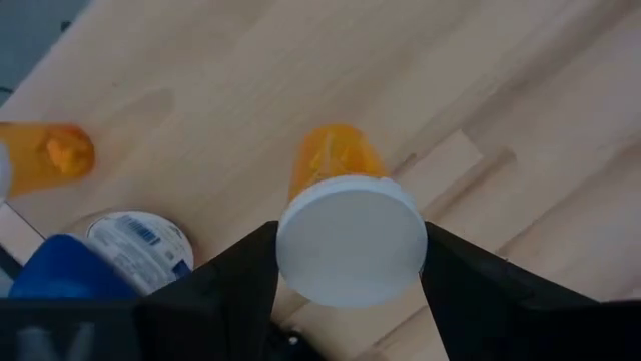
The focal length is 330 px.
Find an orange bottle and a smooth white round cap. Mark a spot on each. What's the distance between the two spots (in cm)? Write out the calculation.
Orange bottle: pixel (45, 149), depth ≈ 19.3 cm
Smooth white round cap: pixel (353, 234), depth ≈ 9.0 cm
Difference in the image plane ≈ 17.9 cm
Depth difference = 19.3 - 9.0 = 10.3 cm
Straight-line distance = √(difference in the image plane² + depth difference²) = √(17.9² + 10.3²) = 20.7 cm
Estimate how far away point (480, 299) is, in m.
0.07
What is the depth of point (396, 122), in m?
0.20
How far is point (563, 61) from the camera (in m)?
0.33
